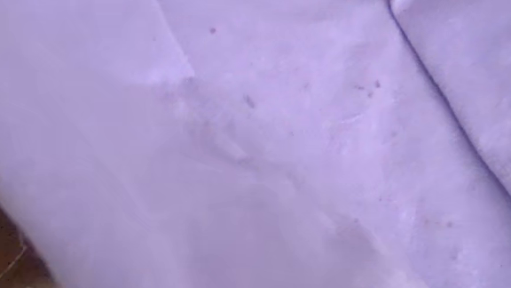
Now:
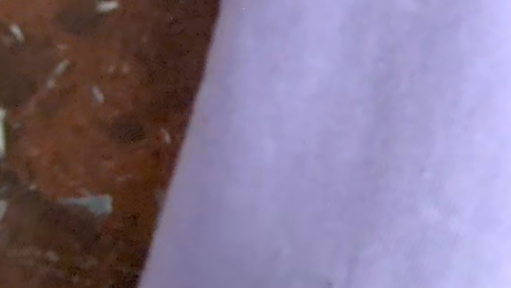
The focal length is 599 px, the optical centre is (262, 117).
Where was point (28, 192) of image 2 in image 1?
out of view
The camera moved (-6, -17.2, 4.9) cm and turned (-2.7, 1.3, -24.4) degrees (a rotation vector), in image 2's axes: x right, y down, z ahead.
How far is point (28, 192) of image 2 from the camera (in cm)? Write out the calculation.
Same point in image 1: out of view, so can't triangulate
Depth by eye ≈ 8.2 cm
